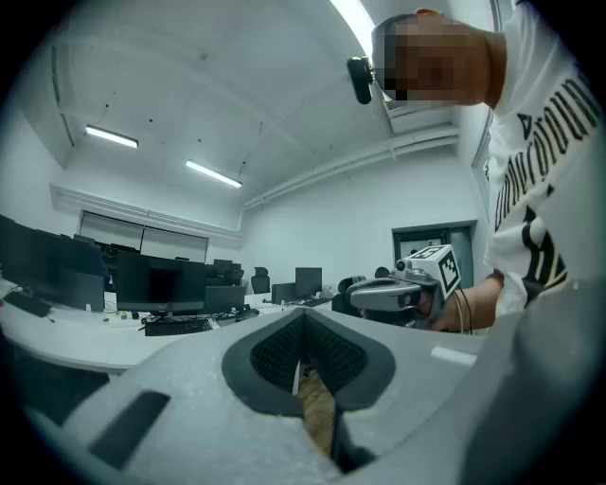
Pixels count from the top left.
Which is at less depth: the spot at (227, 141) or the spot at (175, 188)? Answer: the spot at (227, 141)
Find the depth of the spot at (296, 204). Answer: approximately 3.27 meters
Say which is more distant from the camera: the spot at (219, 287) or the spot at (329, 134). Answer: the spot at (329, 134)
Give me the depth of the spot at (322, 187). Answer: approximately 2.88 meters
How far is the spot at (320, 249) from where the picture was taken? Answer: approximately 2.61 meters
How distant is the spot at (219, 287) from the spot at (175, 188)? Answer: approximately 3.64 meters
